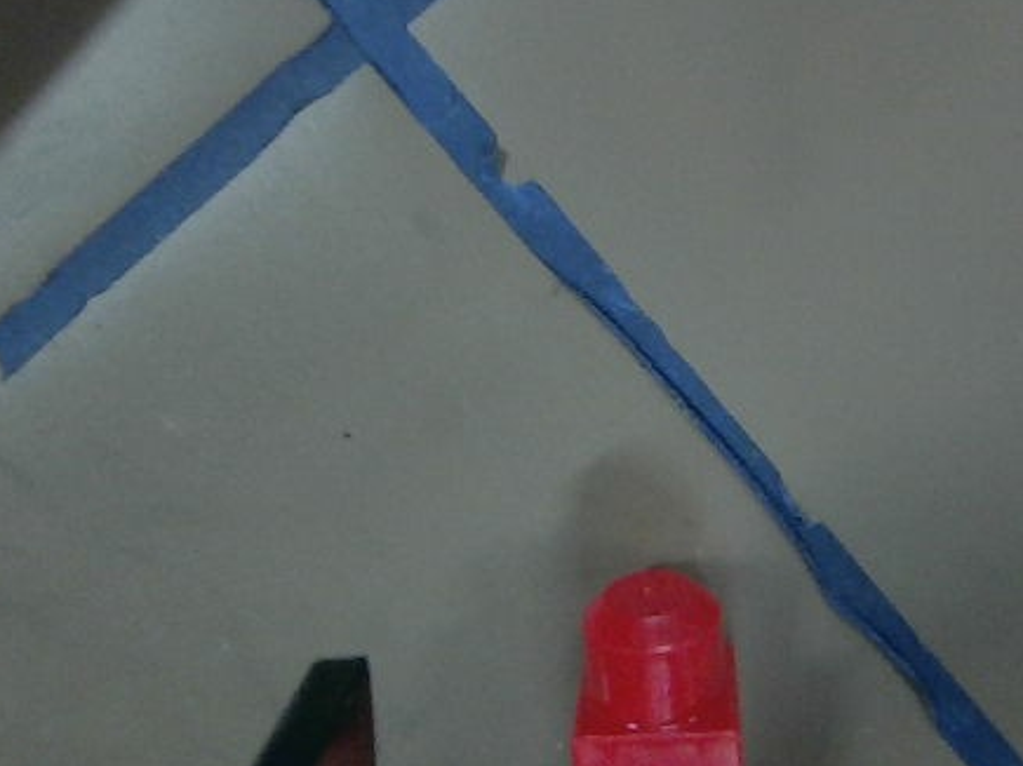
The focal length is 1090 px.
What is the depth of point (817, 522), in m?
0.218
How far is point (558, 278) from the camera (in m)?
0.211
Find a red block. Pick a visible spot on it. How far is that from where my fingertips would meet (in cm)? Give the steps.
Where the fingertips would meet: at (699, 680), depth ≈ 16.0 cm
Red block: at (657, 762), depth ≈ 19.6 cm
Ahead = object depth - fingertip depth = 19.6 - 16.0 = 3.6 cm
Right of the fingertips ≈ -0.5 cm
Down from the fingertips ≈ 2.8 cm
Distance = √(ahead² + right² + down²) = √(3.6² + (-0.5)² + 2.8²) = 4.6 cm
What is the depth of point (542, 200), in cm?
20.8
